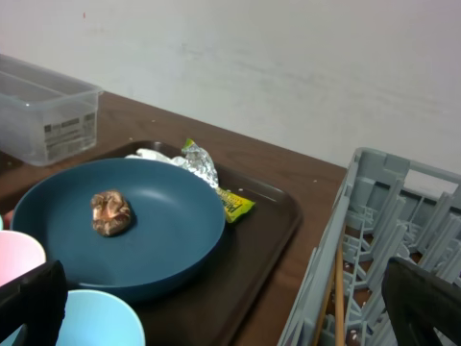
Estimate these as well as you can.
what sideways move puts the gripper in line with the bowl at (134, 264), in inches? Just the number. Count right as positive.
-3.6
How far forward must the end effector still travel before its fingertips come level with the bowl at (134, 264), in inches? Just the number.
6.8
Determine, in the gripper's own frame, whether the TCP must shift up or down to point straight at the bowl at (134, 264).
down
